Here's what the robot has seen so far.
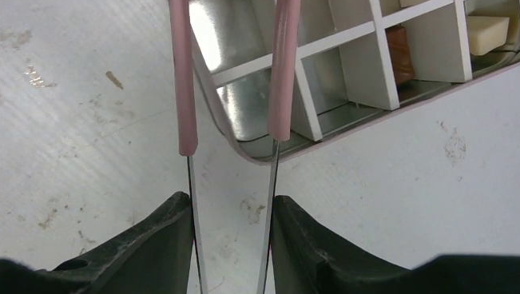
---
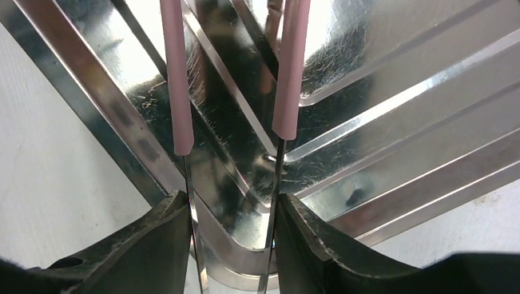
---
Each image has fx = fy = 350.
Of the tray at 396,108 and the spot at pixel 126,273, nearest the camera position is the spot at pixel 126,273.
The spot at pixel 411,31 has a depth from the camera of 6.3 inches.
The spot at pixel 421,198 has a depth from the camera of 7.4 inches.
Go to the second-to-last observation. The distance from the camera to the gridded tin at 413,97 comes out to 8.0 inches.
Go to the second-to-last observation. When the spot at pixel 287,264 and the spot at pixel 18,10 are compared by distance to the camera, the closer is the spot at pixel 287,264.
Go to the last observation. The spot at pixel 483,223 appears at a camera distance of 8.1 inches.
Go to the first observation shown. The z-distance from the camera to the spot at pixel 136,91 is 8.0 inches.
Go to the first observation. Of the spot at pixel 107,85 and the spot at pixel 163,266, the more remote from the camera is the spot at pixel 107,85.
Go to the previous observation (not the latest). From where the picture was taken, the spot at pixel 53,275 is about 1.5 inches away.
